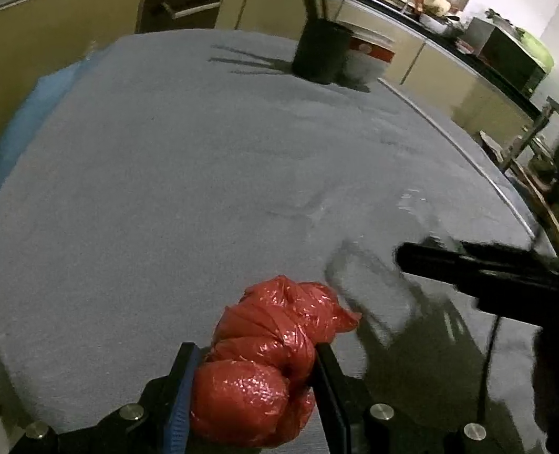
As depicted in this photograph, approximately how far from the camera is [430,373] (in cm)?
20.1

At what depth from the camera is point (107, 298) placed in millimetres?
158

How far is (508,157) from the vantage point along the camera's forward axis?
99.0 cm

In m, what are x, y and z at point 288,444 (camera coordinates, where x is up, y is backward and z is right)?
(-0.112, -0.140, 0.007)

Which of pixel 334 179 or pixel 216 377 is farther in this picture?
pixel 334 179

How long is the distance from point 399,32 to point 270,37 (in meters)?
1.04

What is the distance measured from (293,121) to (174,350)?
289 millimetres

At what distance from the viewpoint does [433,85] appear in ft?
4.63

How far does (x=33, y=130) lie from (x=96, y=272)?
0.17 metres

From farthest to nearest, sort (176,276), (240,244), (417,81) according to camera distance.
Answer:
(417,81)
(240,244)
(176,276)

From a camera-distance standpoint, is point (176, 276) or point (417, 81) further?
point (417, 81)

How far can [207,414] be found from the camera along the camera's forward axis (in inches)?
3.41

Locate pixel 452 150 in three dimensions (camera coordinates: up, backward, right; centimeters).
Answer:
(15.3, -53.9, 32.8)

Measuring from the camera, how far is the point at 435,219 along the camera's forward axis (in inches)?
13.32

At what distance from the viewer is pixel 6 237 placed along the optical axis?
15.2 centimetres

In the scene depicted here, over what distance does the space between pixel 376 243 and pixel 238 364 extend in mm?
199

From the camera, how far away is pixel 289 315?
12.1 centimetres

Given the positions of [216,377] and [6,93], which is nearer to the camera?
[216,377]

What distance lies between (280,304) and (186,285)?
0.08m

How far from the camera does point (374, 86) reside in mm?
607

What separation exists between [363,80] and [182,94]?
13.80 inches

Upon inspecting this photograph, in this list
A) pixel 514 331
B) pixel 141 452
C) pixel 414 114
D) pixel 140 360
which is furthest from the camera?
pixel 414 114

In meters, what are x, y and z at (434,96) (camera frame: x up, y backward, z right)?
(0.696, -1.451, 0.812)
